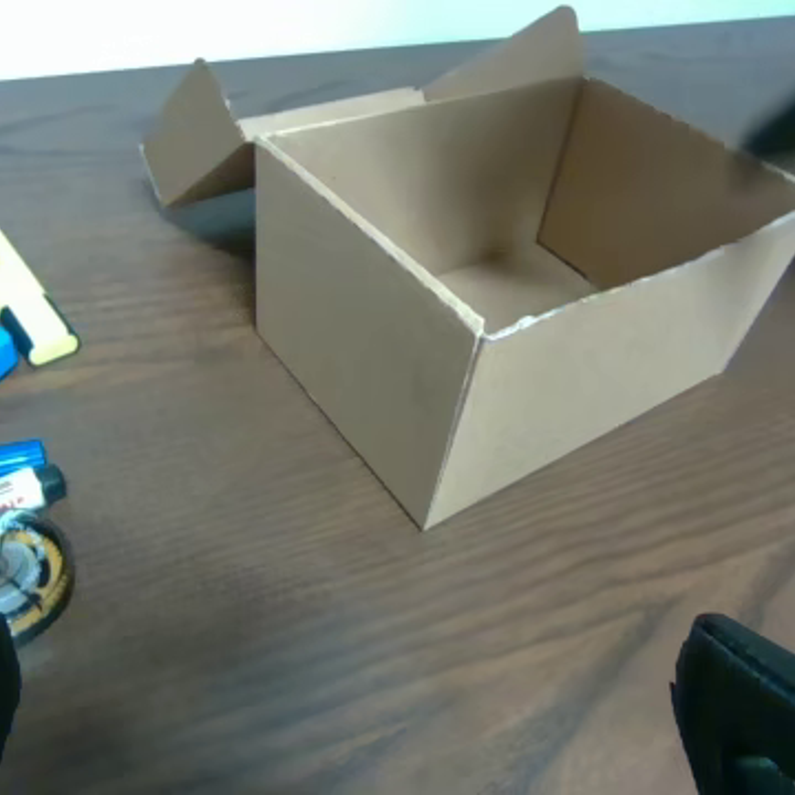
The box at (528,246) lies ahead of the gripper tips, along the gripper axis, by 35.3 cm.
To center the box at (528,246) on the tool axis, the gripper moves 11.2 cm to the right and 3.4 cm down.
